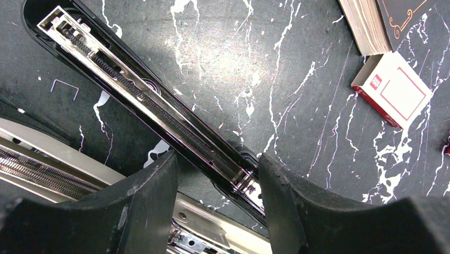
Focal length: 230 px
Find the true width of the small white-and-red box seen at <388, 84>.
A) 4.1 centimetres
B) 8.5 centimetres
A)
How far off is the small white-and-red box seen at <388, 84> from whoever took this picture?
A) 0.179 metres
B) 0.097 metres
A)
